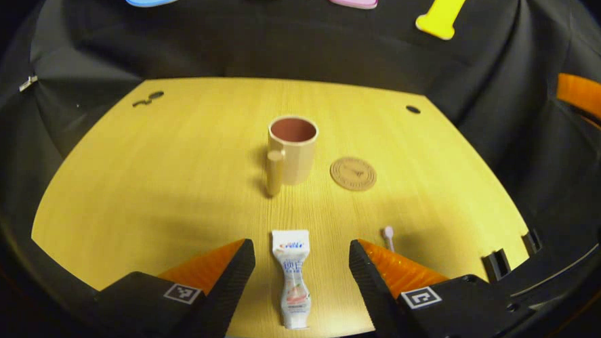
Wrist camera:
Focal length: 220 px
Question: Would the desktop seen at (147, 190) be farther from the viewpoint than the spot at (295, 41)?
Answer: No

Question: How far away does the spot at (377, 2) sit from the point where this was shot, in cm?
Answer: Approx. 39 centimetres

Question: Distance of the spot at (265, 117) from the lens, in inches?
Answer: Approx. 20 inches

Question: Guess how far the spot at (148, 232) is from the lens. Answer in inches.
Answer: Approx. 10 inches

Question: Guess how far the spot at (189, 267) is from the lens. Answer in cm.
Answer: Approx. 10 centimetres

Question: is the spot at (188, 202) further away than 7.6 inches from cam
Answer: Yes

